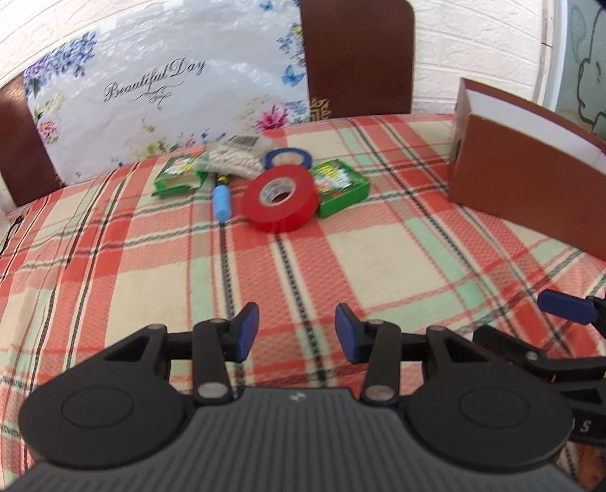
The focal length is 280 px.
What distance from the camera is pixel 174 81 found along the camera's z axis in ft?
1.113

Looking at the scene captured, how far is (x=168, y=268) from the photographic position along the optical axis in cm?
22.7

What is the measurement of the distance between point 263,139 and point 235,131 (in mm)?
128

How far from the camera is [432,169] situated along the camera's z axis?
0.312m

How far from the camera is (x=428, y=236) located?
0.772 feet

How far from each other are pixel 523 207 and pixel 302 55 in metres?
0.363

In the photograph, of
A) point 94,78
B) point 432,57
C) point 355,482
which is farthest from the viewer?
point 432,57

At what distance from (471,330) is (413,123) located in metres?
0.350

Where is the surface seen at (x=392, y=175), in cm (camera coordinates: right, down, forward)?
(11.3, -8.0, 30.8)

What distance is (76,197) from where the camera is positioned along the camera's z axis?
0.336m

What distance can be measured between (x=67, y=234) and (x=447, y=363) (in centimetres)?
39.0

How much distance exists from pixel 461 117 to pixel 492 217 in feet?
0.367

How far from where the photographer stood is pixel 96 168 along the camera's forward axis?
0.390 meters

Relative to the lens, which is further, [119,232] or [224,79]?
[224,79]

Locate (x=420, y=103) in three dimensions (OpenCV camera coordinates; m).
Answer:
(0.245, -0.275, 0.467)

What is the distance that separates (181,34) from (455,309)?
45.7cm

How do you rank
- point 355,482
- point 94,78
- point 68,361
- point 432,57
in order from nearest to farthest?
1. point 355,482
2. point 68,361
3. point 94,78
4. point 432,57

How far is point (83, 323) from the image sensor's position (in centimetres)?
18.8

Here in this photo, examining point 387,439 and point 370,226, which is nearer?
point 387,439

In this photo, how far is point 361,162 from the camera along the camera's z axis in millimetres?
327

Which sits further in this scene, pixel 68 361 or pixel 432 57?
pixel 432 57

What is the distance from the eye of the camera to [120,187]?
0.325 metres

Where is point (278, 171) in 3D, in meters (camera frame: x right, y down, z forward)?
(-0.016, -0.071, 0.268)
